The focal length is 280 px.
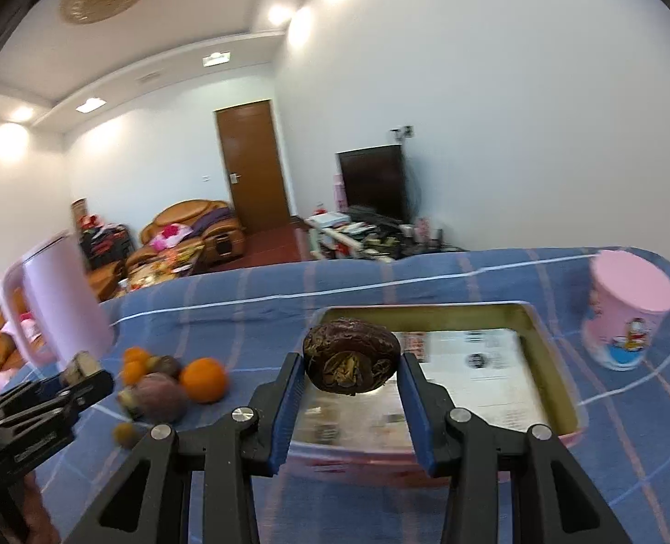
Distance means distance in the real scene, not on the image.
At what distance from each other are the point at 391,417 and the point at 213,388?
162 millimetres

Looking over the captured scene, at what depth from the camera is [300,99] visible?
9.256ft

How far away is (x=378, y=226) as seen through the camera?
5.669 feet

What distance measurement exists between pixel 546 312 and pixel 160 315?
50.0cm

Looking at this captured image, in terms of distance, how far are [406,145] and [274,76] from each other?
3.347 m

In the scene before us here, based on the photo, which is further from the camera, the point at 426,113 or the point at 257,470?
the point at 426,113

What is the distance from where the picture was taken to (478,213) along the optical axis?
1169mm

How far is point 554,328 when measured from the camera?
0.758 feet

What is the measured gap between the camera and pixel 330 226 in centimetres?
209.7

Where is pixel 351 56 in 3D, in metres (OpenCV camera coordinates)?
(0.096, -1.621, 1.665)

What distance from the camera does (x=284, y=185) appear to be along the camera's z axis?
424.7cm

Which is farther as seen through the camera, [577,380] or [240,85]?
[240,85]

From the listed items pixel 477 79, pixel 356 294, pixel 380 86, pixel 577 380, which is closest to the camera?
pixel 577 380

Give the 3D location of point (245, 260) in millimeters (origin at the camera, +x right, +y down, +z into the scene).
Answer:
(-1028, -144, 3157)

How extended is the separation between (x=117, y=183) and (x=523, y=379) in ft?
15.582

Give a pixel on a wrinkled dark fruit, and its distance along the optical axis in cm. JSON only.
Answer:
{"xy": [352, 355], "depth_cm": 10.7}

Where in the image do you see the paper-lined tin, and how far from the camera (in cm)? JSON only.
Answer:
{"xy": [552, 365], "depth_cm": 15.3}

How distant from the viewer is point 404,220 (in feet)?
5.011

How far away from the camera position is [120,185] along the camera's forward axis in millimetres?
3181
